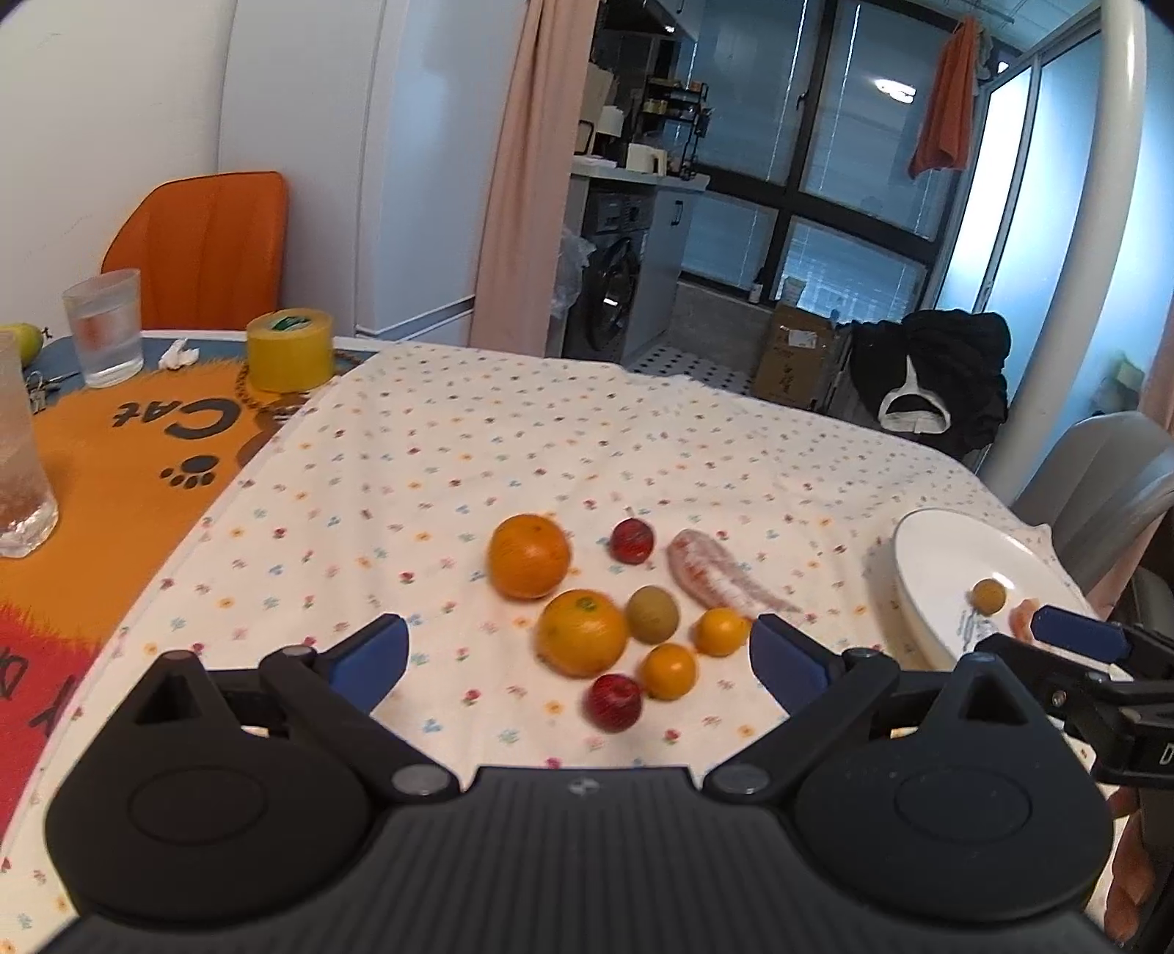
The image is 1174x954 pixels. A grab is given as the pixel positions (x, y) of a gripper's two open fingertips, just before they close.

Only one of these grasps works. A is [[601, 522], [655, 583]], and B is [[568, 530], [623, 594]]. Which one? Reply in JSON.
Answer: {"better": "A", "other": "misses"}

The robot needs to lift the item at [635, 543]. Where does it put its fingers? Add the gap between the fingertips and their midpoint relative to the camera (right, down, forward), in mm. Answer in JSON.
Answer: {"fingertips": [[605, 583], [652, 520]], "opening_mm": 67, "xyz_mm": [28, 34, 312]}

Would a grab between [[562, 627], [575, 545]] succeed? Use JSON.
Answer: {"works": false, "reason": "slips"}

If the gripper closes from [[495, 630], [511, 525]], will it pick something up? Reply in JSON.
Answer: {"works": true}

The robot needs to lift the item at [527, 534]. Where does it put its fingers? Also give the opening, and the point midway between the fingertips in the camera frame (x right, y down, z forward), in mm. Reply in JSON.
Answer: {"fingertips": [[476, 610], [580, 553]], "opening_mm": 71, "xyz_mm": [-25, 45, 273]}

